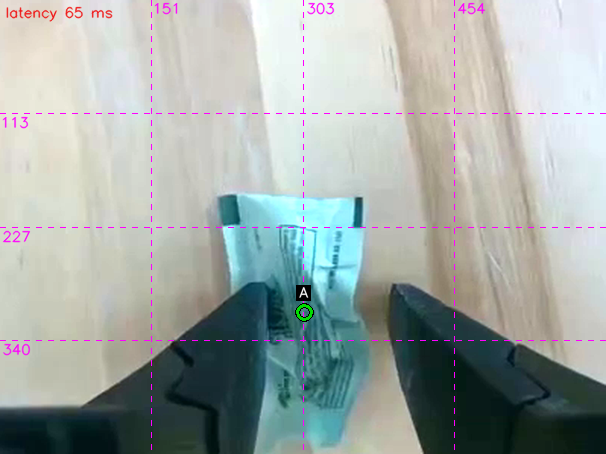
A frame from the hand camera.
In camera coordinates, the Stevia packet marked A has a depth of 101 mm.
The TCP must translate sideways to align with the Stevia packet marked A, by 8 mm to the left.
